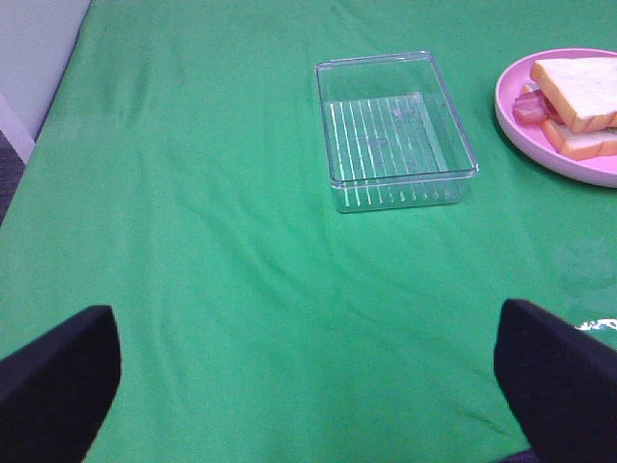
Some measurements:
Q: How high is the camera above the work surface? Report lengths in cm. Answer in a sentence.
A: It's 35.9 cm up.
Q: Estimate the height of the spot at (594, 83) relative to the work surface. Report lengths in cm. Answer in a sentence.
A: It's 4.7 cm up.
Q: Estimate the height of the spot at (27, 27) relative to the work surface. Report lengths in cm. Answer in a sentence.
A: Its height is 7.6 cm.
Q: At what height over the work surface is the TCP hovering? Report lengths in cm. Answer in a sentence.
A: The drop is 24.6 cm.
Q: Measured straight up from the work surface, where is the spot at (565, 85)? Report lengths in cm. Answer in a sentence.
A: It's 4.9 cm up.
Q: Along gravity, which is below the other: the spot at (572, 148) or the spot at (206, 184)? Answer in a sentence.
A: It's the spot at (206, 184).
